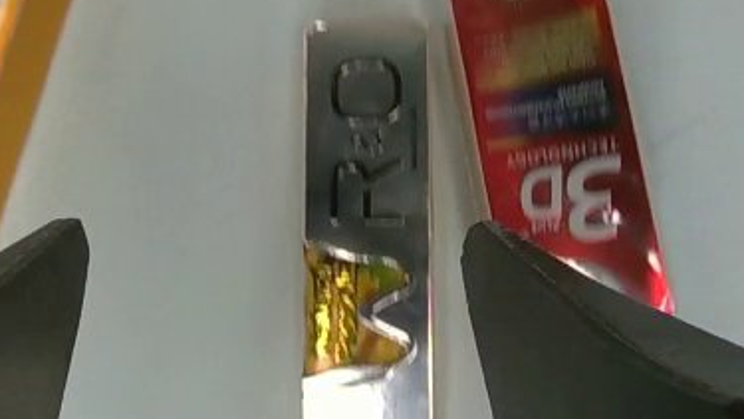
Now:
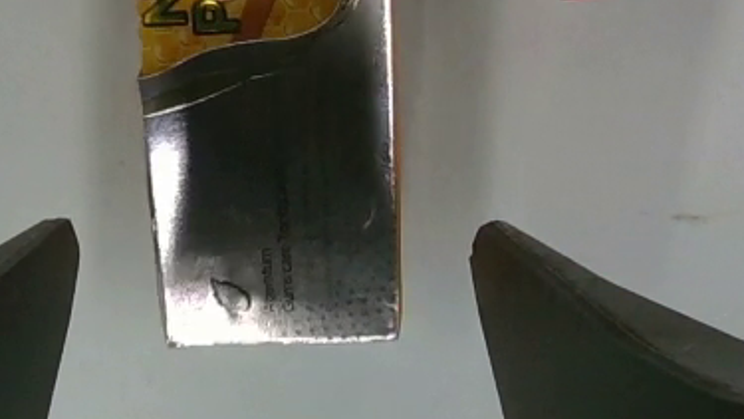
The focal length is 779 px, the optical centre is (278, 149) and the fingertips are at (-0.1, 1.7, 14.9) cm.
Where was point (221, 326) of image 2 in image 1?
out of view
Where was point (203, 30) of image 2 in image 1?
[338, 358]
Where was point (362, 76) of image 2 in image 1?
[416, 390]
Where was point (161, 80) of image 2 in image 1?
[314, 381]
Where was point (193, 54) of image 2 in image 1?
[331, 368]
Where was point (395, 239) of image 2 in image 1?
out of view
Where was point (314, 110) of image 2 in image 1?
[391, 405]
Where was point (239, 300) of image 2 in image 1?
out of view
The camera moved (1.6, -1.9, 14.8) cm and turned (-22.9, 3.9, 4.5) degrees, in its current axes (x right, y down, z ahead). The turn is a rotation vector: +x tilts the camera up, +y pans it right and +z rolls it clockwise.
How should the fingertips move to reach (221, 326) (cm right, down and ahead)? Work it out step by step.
Match in image 1: out of view, so can't triangulate
Depth by eye ≈ 15.3 cm
Right of the camera = (x − centre x) × depth ÷ focal length = (221 − 278) × 15.3 ÷ 779 = -1.1 cm
Down from the camera = (y − centre y) × depth ÷ focal length = (326 − 149) × 15.3 ÷ 779 = 3.5 cm
Offset = (right, down, depth) − fingertips = (-1.1, 3.5, 15.3) − (-0.1, 1.7, 14.9) = (-1.0, 1.8, 0.4) cm
Between the fingers? maybe
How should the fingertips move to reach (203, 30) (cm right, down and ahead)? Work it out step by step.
Match in image 1: (338, 358)
Lens distortion: small
Without the rotation = (338, 358) rotated by (22.9, -3.9, -4.5) degrees = (287, 38)
Disparity in x = 287 − 203 = 84 px
Pixels from centre = 287 − 278 = 9 px
Depth = (focal length × move right − pixels from centre × move ahead) ÷ disparity = (779 × 1.6 − 9 × 14.8) ÷ 84 = (1246.4 − 133.2) ÷ 84 = 1113.2 ÷ 84 = 13.3 cm
Right of the camera = (x − centre x) × depth ÷ focal length = (203 − 278) × 13.3 ÷ 779 = -1.3 cm
Down from the camera = (y − centre y) × depth ÷ focal length = (30 − 149) × 13.3 ÷ 779 = -2.0 cm
Offset = (right, down, depth) − fingertips = (-1.3, -2.0, 13.3) − (-0.1, 1.7, 14.9) = (-1.2, -3.7, -1.6) cm
Between the fingers? no
